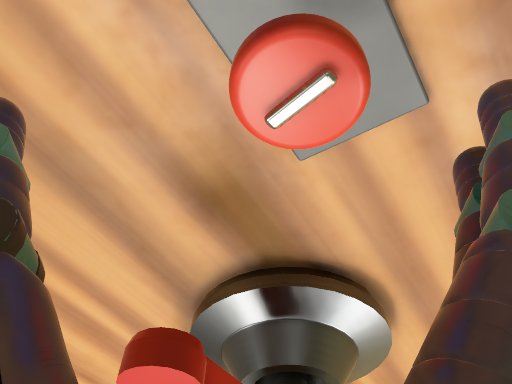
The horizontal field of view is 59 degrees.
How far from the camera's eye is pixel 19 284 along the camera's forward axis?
0.071m

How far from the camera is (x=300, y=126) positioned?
14.6 centimetres

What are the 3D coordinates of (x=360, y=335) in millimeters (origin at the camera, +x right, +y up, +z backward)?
(72, -99, -314)

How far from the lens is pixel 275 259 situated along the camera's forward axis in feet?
0.986

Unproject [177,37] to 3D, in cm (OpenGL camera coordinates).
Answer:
(-3.5, 6.8, -20.1)

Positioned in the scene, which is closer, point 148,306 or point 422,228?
point 422,228

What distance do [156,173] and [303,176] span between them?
82 mm

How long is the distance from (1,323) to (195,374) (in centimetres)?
15.3

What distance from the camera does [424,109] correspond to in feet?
0.725

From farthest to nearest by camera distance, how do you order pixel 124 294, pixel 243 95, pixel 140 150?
1. pixel 124 294
2. pixel 140 150
3. pixel 243 95

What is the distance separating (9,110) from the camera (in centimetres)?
11.1

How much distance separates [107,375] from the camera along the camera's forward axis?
419 mm

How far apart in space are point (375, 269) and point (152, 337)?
0.160 metres

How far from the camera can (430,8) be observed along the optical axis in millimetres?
189

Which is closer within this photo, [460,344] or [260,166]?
[460,344]

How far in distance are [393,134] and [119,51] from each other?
139 mm

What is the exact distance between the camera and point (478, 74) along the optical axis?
20.8 cm

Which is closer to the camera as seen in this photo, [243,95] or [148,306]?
[243,95]

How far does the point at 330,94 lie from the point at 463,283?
3.36 inches

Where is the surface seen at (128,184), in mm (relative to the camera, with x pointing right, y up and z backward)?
(-73, 4, -261)

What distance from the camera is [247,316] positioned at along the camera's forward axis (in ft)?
0.997

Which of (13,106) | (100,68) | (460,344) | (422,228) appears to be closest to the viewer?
(460,344)
